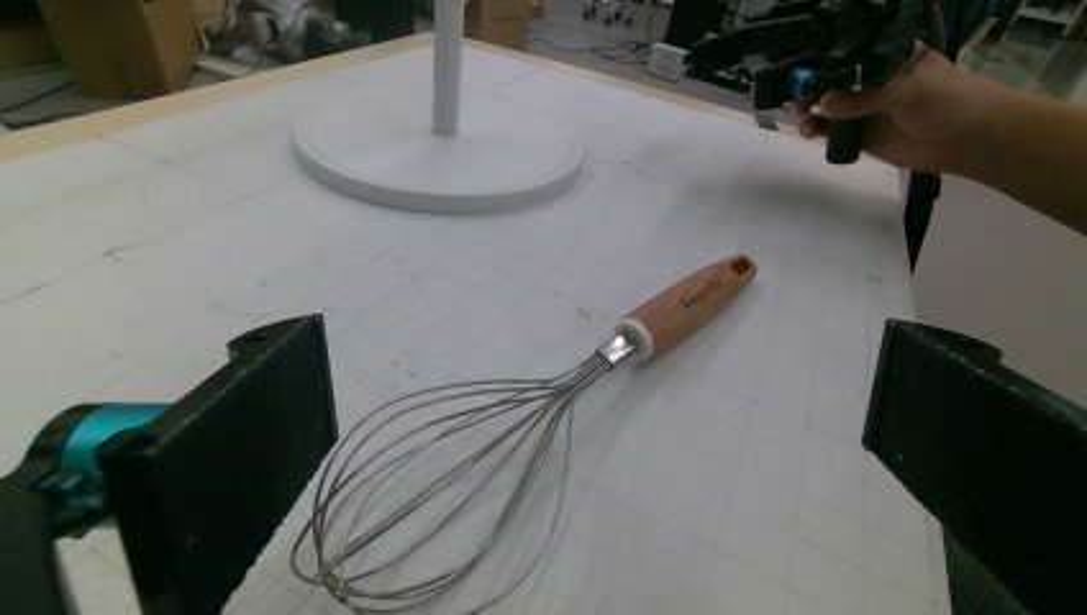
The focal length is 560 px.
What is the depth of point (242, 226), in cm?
30.0
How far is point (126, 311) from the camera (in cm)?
23.9
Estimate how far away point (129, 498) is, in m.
0.054
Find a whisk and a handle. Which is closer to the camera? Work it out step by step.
Whisk: at (429, 480), depth ~ 19.5 cm
Handle: at (670, 316), depth ~ 25.2 cm
Depths: 19.5 < 25.2
Closer to the camera: whisk
